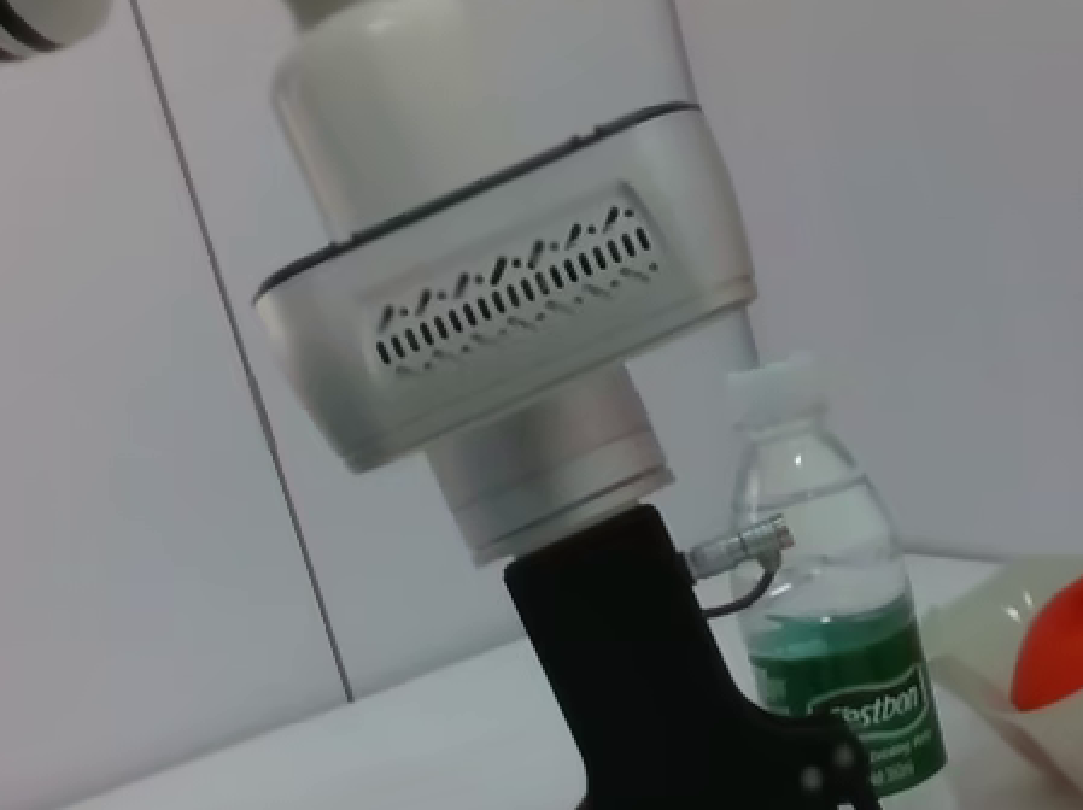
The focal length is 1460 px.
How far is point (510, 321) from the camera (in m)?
0.308
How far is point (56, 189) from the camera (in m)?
0.827
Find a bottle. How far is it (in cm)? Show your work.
Position in the image: (833, 637)
Edge pixels: (746, 636), (913, 598)
Apparent span = sqrt((913 - 746)**2 + (636 - 598)**2) = 171 px
Real span ~ 5.7 cm
Depth = focal length * real span / apparent span = 1460 * 5.7 / 171 = 48.7 cm
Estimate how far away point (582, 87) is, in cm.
95.3
